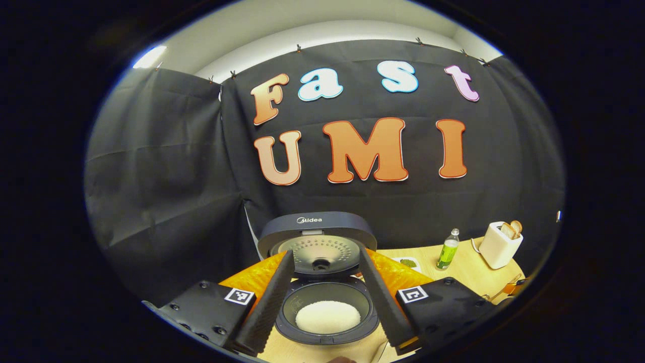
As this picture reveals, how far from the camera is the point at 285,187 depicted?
0.844 meters

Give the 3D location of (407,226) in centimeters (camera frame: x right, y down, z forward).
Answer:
(38.8, 21.9, 63.5)

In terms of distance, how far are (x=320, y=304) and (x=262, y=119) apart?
1.002 meters

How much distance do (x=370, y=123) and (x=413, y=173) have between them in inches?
11.62

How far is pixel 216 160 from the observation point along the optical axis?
2.766 ft

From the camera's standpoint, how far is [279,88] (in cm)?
73.2

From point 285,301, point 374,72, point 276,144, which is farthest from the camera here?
point 276,144

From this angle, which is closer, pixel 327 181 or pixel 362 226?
pixel 362 226

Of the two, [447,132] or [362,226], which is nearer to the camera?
[362,226]

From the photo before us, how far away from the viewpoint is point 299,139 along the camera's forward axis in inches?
29.35

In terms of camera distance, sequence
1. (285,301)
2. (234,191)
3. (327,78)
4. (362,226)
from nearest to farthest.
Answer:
(362,226)
(285,301)
(327,78)
(234,191)

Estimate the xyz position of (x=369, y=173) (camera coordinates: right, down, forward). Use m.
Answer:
(0.200, -0.047, 0.659)

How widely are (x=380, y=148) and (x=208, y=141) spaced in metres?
0.956

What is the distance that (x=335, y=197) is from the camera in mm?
740

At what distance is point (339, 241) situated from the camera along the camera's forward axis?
0.883 ft

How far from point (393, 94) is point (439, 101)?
0.697 feet

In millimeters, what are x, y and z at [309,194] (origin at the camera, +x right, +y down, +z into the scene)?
(-63, 64, 793)

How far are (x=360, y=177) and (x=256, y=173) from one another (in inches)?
25.56

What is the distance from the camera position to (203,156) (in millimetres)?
736

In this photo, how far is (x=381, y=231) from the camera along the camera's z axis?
67.8 cm

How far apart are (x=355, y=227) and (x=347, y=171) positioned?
496 mm

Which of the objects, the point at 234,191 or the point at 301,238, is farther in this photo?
the point at 234,191

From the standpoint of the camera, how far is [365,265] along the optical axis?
121 millimetres
